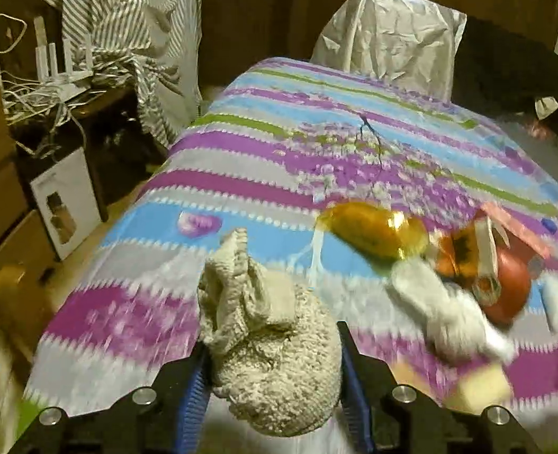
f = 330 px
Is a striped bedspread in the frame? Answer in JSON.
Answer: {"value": true}
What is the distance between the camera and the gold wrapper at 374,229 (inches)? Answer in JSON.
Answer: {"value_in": 11.8}
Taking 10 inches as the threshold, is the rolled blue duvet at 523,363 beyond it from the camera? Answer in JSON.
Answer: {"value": null}
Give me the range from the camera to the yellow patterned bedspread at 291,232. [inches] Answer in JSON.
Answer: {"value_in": null}
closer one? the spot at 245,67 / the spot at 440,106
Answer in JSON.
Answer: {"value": "spot at 440,106"}
